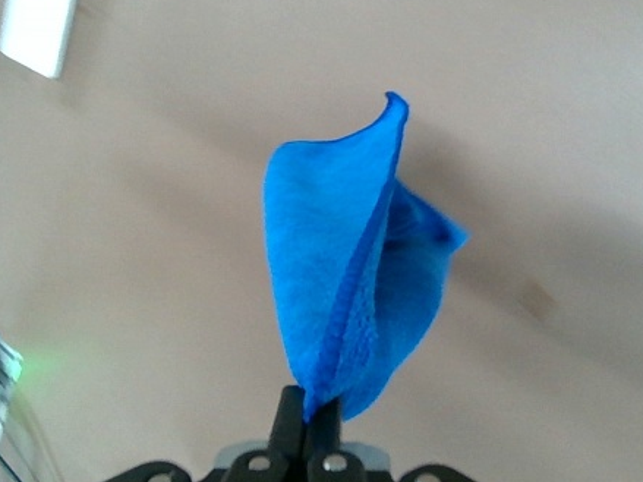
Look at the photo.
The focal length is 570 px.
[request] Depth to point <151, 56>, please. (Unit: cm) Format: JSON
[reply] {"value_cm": 66.8}
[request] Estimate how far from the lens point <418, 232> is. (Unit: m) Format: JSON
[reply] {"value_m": 0.236}
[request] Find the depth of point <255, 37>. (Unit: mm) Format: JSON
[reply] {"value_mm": 596}
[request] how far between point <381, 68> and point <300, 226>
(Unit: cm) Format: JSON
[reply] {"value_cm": 37.8}
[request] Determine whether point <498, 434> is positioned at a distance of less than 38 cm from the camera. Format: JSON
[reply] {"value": false}
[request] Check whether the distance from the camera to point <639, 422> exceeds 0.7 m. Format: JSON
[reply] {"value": false}
